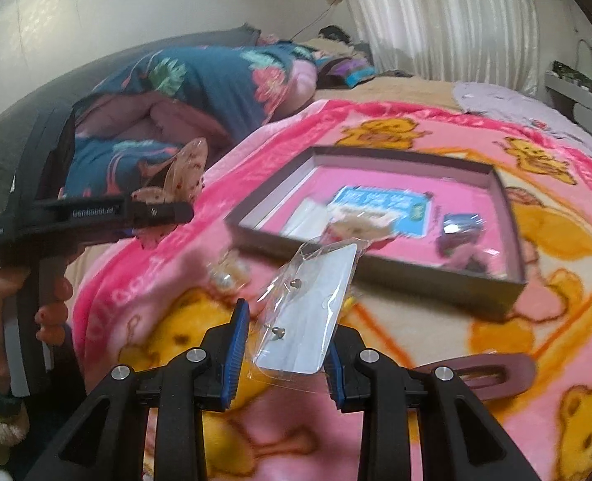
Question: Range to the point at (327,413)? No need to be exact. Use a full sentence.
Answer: In camera coordinates, the point at (327,413) has a depth of 14 cm.

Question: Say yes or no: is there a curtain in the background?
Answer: Yes, a pale one.

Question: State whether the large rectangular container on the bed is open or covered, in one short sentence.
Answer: It is open at the top.

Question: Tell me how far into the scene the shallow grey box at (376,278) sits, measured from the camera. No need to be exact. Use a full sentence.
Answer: The shallow grey box at (376,278) has a depth from the camera of 21 cm.

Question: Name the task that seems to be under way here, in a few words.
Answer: Sorting small packaged items

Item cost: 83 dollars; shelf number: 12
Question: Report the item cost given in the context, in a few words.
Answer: 83 dollars

